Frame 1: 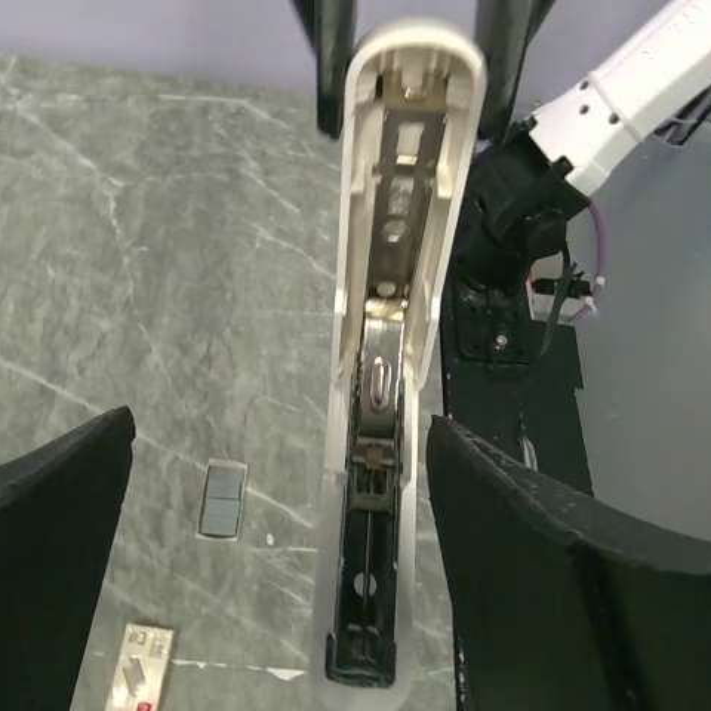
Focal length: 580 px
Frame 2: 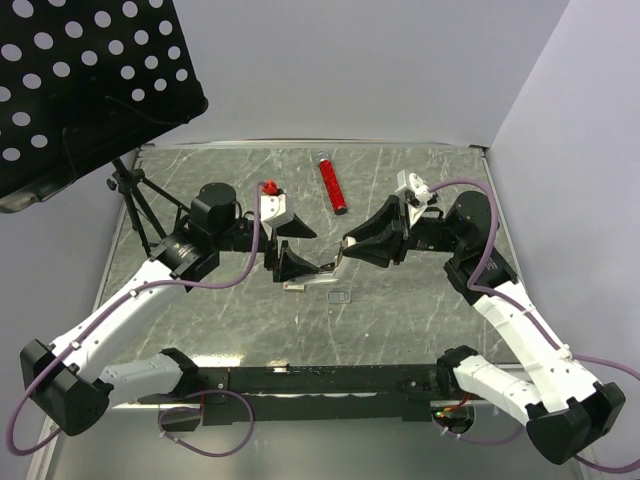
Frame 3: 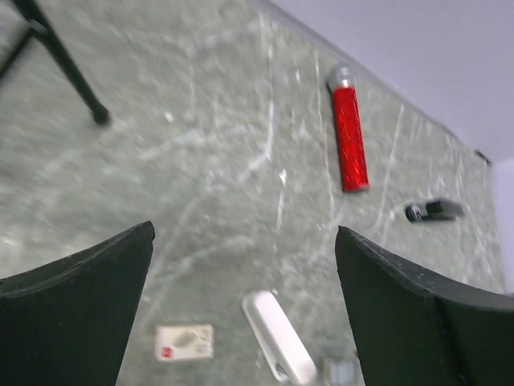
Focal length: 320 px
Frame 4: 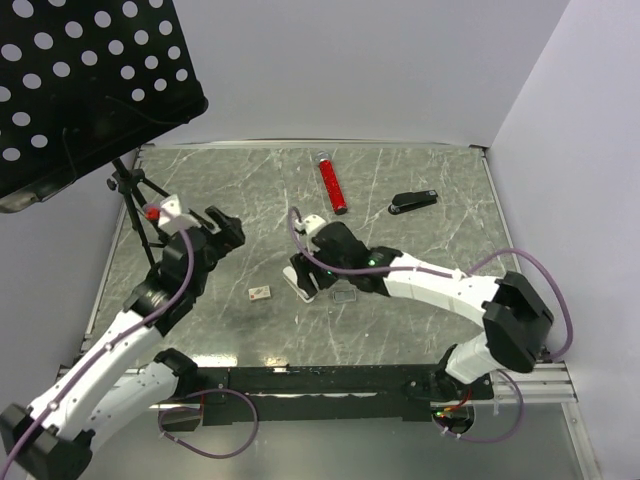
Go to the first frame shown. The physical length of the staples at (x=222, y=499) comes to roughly 57 mm.
